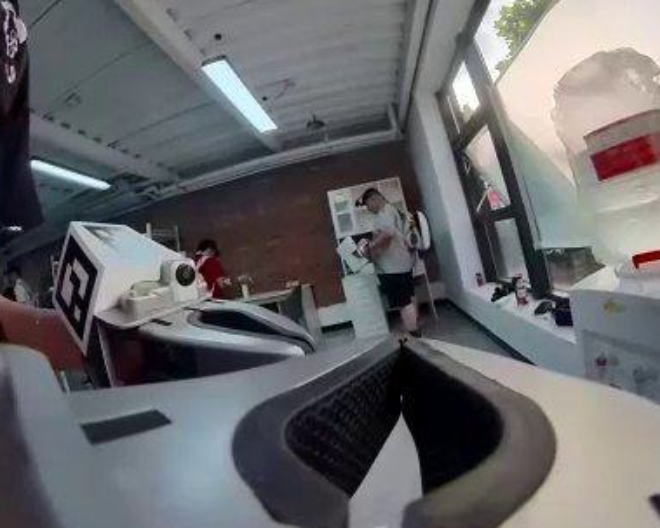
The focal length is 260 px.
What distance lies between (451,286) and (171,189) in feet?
14.365

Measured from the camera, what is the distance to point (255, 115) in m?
2.448

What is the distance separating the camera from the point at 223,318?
0.216 m

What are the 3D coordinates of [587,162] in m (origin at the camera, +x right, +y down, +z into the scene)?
(0.523, -0.194, 0.350)

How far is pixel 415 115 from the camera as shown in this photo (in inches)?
107.73

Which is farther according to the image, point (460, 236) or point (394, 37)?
point (460, 236)

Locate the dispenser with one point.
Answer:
(655, 328)

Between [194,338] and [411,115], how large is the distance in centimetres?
347.4

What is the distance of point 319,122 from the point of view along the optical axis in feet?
8.958

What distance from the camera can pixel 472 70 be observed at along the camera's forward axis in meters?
1.549

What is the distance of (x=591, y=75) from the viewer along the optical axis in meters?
0.273

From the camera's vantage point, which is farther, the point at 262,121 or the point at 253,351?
the point at 262,121

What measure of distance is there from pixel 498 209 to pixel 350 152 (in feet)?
7.886

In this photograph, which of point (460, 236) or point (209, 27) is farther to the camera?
point (460, 236)

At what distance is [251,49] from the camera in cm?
189.8

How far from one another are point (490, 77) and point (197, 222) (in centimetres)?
447.2

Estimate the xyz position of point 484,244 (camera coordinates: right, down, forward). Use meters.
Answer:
(1.602, -0.161, 2.441)

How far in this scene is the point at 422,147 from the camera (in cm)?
281.3
